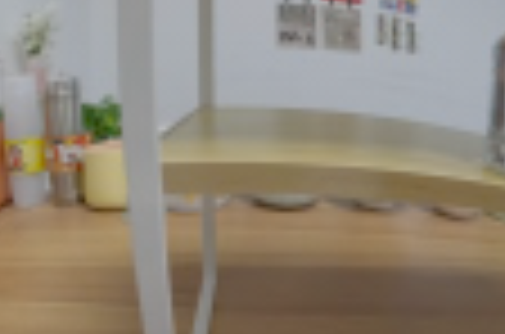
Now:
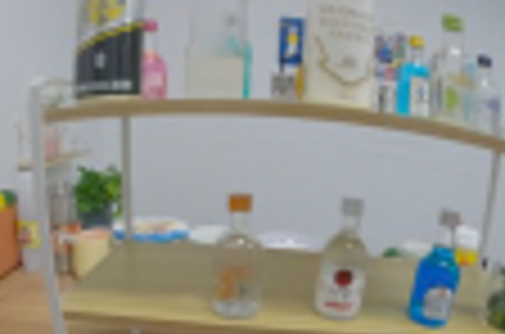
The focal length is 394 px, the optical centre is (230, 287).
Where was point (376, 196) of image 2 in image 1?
hidden
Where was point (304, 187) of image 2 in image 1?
hidden
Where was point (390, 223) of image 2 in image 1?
hidden
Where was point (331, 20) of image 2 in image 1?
out of view
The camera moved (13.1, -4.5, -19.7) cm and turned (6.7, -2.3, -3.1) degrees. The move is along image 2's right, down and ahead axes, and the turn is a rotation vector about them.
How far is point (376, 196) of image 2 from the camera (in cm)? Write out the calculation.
Match in image 1: hidden, so can't triangulate
Estimated depth ≈ 199.8 cm
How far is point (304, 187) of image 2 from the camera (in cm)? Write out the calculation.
Match in image 1: hidden, so can't triangulate
Estimated depth ≈ 202.2 cm
